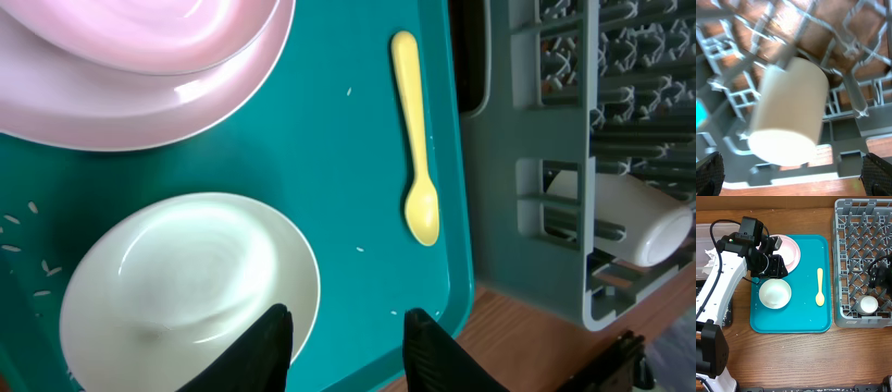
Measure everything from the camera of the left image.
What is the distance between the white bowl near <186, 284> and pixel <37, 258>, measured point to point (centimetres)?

7.3 cm

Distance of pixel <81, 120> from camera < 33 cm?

yes

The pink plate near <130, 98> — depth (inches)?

7.2 in

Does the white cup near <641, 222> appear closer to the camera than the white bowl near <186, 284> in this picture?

no

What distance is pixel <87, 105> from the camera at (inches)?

6.9 in

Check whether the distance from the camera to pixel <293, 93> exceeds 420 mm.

no

